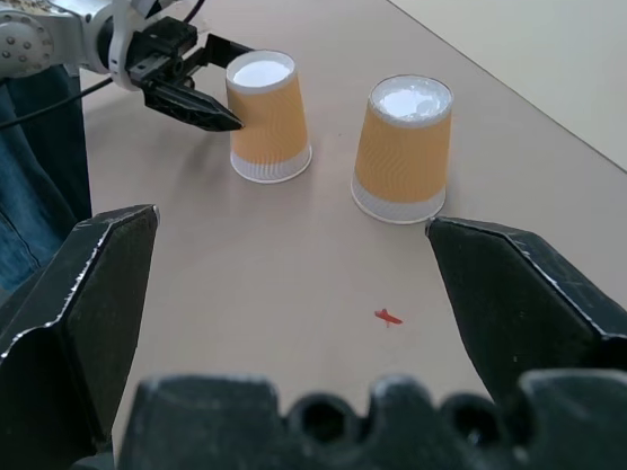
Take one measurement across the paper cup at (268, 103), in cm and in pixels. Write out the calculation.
Physical size ≈ 10.4 cm
Endpoints: (265, 51), (273, 183)
Apparent size = √((273 − 265)² + (183 − 51)²) = 132 px
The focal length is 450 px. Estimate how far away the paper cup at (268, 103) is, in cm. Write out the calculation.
Distance from the camera = focal length × physical size / apparent size = 450 × 10.4 / 132 = 35.5 cm
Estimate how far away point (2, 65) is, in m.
0.357
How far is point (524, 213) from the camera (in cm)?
31.4
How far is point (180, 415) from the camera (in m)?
0.047
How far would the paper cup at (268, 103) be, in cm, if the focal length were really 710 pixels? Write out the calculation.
Distance from the camera = focal length × physical size / apparent size = 710 × 10.4 / 132 = 55.9 cm
